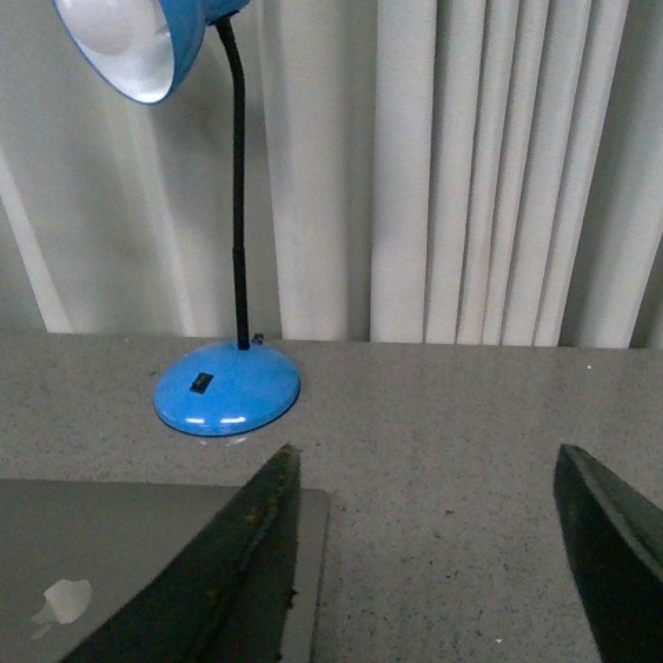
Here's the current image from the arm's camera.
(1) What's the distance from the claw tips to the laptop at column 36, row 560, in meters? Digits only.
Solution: 0.379
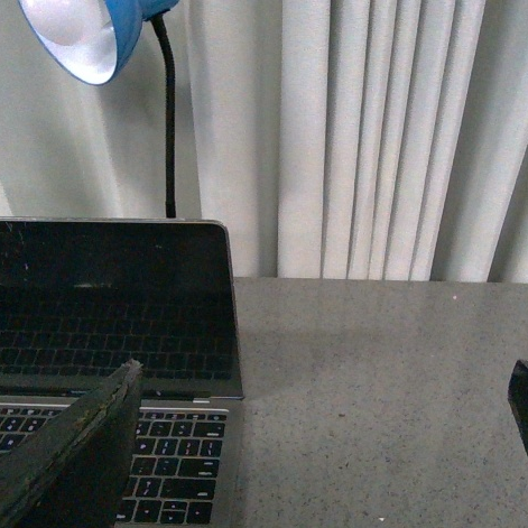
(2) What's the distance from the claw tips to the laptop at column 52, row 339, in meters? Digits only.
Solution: 0.340
